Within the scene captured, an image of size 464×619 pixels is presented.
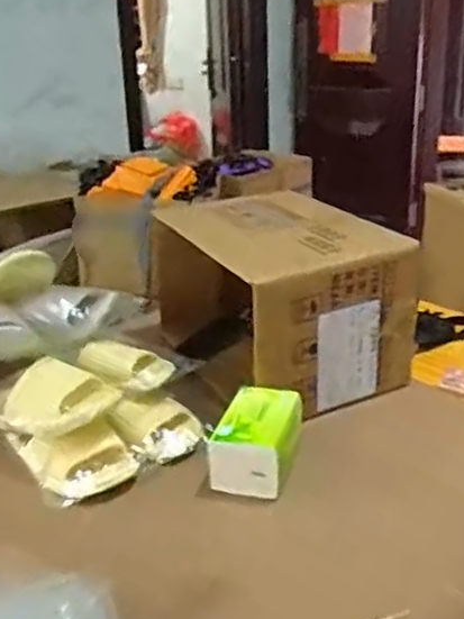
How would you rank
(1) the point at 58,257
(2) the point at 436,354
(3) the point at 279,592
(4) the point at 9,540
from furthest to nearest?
(2) the point at 436,354 > (1) the point at 58,257 > (4) the point at 9,540 > (3) the point at 279,592

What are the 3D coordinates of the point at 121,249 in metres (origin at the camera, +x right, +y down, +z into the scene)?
(-0.312, -0.171, 1.989)

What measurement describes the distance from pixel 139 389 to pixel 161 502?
0.165 metres

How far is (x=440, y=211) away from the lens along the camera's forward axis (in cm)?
188.5

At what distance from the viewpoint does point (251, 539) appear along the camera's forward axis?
79.2 centimetres

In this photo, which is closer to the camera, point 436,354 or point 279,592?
point 279,592

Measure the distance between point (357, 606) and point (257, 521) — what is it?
164 mm

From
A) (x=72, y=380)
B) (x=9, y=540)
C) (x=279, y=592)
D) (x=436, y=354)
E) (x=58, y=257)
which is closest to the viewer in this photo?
(x=279, y=592)

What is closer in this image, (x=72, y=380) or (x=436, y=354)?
(x=72, y=380)

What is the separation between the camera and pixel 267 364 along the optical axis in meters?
0.919

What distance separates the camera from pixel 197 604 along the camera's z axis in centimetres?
72.0

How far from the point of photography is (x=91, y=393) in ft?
2.980

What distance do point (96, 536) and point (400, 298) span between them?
0.513 m

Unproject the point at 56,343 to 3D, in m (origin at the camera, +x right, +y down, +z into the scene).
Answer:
(-0.247, 0.048, 0.993)

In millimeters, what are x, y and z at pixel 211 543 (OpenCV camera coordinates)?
(-22, 268, 792)

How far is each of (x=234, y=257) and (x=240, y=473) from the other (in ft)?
1.549

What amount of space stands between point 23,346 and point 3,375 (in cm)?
5.0

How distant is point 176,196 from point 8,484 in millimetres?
1260

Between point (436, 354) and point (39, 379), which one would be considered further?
point (436, 354)

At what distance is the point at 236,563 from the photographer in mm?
764

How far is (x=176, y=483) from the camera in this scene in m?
0.883

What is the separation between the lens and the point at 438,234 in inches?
74.55

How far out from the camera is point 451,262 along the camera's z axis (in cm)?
189.7
